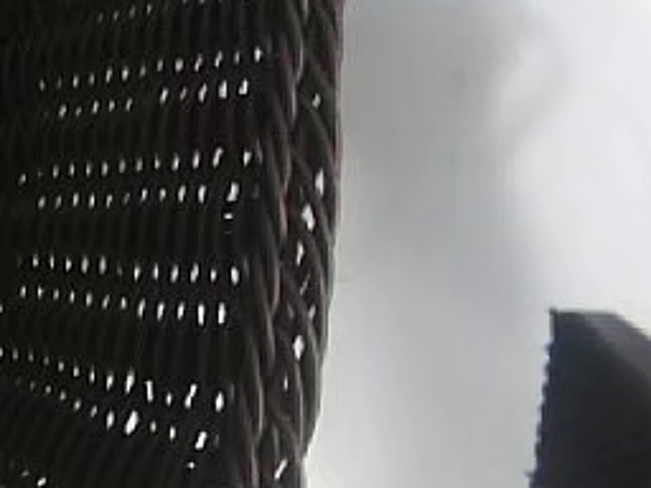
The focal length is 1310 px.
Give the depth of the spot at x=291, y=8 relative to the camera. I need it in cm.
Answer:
27.2
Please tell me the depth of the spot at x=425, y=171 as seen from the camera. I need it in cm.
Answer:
44.6
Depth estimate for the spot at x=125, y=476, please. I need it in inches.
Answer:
10.8
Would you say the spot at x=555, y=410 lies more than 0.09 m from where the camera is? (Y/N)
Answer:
Y
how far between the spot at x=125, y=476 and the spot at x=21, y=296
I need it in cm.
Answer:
7.1
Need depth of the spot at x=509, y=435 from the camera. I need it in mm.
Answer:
451
